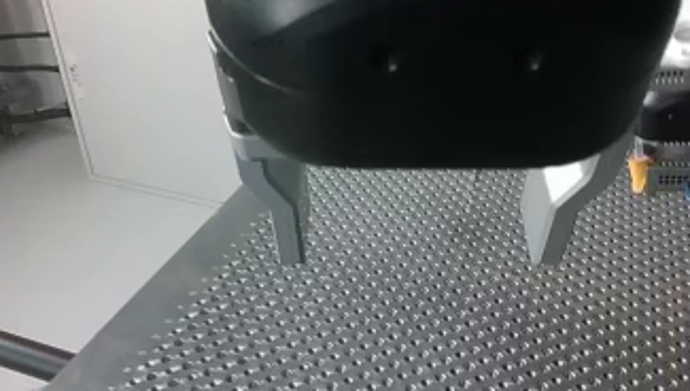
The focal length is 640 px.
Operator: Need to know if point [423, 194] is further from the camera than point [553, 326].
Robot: Yes.
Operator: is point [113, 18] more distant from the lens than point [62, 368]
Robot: Yes.
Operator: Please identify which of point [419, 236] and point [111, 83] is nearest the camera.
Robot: Point [419, 236].
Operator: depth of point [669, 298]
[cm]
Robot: 60.4 cm.
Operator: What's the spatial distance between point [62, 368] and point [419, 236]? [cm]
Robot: 36.2 cm.
